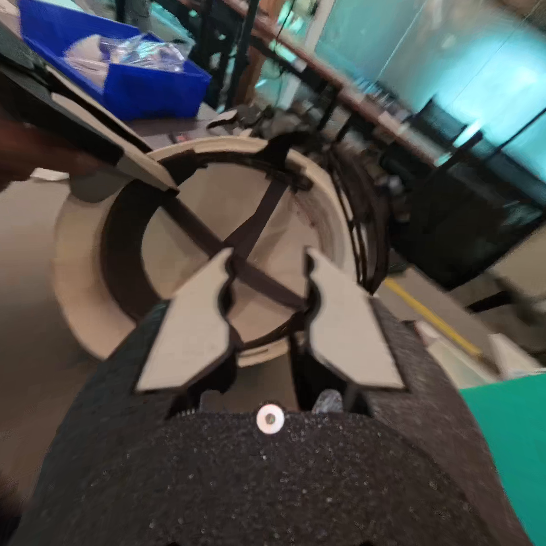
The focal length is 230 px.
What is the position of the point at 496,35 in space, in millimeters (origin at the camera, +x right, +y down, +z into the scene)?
(2330, -2475, 2386)

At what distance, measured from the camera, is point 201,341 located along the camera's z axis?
7.5 centimetres

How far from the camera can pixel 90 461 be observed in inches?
1.90

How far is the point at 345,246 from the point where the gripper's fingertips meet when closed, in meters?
0.103

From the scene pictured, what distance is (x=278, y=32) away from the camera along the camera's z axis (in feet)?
4.738

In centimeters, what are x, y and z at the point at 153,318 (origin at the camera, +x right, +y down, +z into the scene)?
(-4.3, 1.6, 8.3)

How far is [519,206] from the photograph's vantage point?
92.0 cm

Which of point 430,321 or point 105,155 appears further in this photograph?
point 430,321

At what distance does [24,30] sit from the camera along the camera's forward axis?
42.8 centimetres

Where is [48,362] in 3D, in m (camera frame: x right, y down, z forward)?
(-0.208, 0.082, 0.212)

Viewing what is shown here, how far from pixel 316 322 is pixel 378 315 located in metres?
0.024

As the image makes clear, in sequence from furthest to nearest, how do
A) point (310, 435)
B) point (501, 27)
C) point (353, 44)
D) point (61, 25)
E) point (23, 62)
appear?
point (353, 44) > point (501, 27) > point (61, 25) > point (23, 62) > point (310, 435)

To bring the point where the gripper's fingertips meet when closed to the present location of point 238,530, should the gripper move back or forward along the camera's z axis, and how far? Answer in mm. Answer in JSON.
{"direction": "back", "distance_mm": 115}

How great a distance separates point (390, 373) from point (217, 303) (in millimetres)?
64

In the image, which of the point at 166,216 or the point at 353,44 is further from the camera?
the point at 353,44

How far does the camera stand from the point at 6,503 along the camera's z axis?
0.522 ft

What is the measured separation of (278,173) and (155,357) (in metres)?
0.229

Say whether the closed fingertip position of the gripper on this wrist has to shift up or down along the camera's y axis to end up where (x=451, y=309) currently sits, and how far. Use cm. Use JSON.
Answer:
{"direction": "down", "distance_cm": 11.7}

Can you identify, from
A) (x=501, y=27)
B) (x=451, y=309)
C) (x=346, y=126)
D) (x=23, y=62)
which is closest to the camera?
(x=23, y=62)

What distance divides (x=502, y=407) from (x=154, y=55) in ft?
2.909

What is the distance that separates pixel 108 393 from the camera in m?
0.060

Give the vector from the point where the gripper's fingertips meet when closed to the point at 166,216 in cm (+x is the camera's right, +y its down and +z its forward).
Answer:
(-11.3, -4.5, 9.3)

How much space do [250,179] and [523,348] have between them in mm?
3467

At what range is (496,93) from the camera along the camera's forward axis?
2587 mm

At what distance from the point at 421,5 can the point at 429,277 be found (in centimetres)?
335.1

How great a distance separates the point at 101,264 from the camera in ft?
0.665

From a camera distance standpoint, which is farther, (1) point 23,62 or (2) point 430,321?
(2) point 430,321
